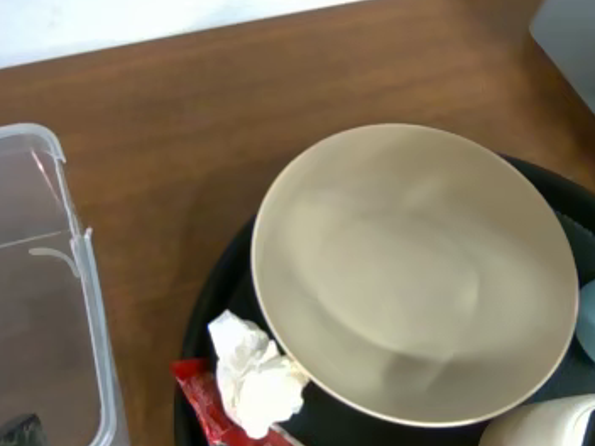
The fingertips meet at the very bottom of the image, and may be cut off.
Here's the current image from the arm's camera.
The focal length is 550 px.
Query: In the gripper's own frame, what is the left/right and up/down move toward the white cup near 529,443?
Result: Just 11 centimetres right and 14 centimetres down.
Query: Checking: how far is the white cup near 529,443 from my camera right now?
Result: 28 centimetres or so.
